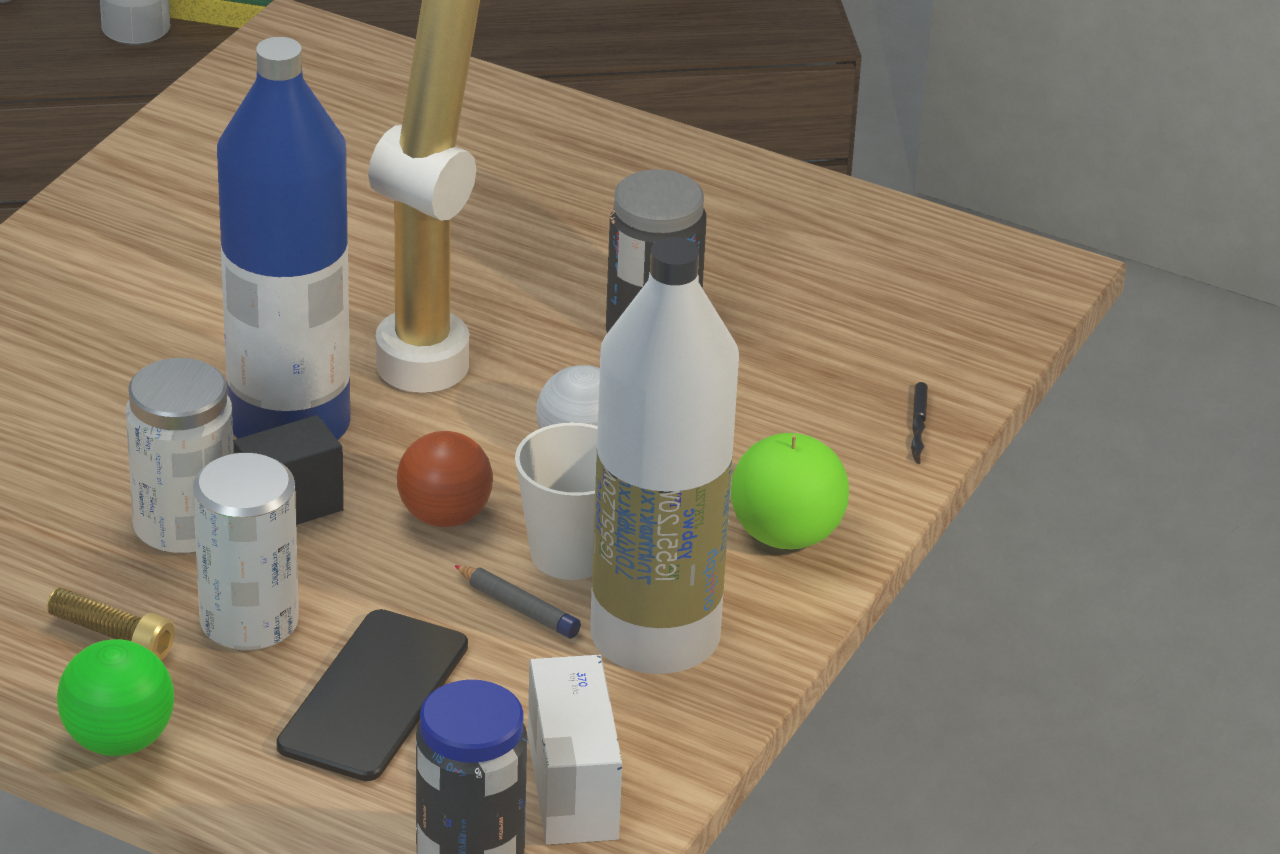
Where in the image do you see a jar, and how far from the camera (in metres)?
(471, 771), 2.162 metres

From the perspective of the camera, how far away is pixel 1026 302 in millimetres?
2745

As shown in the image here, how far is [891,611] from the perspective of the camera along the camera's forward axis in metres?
3.787

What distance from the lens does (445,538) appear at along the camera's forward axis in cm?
249.5

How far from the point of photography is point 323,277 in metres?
2.482

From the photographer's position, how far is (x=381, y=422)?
259.7 centimetres

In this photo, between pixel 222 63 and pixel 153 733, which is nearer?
pixel 153 733

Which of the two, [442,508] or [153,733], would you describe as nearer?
[153,733]

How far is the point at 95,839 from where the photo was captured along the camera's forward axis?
3.474m

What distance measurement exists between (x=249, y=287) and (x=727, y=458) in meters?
0.383

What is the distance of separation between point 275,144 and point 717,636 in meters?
0.443

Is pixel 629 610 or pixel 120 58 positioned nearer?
pixel 629 610

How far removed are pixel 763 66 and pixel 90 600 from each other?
5.027ft

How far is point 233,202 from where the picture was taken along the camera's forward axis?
2446 millimetres

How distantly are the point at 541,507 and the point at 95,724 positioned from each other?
34.5 centimetres

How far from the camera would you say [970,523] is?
153.90 inches

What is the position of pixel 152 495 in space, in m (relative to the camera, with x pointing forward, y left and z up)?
(2.438, 0.330, -0.046)

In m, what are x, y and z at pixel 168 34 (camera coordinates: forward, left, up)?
(3.555, 0.465, 0.387)
